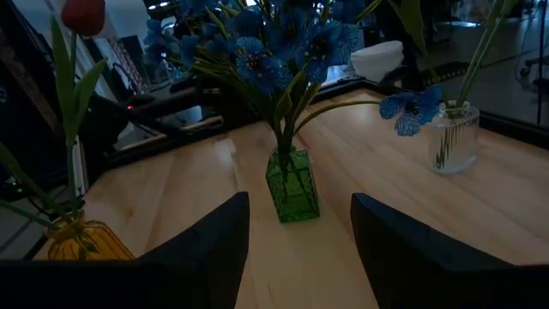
Measured along the approach axis, the fingertips are short of the small blue blossom at (410,104) by 8.0 centimeters.
Measured along the approach axis, the fingertips are short of the green vase at (292,187) by 19.5 centimeters.
Measured along the approach axis, the fingertips are short of the yellow vase at (87,241) by 12.0 centimeters.
Measured left/right from the fingertips, the small blue blossom at (410,104) sits 7.4 centimeters right.
From the hand's current position, the yellow vase at (87,241) is to the left.
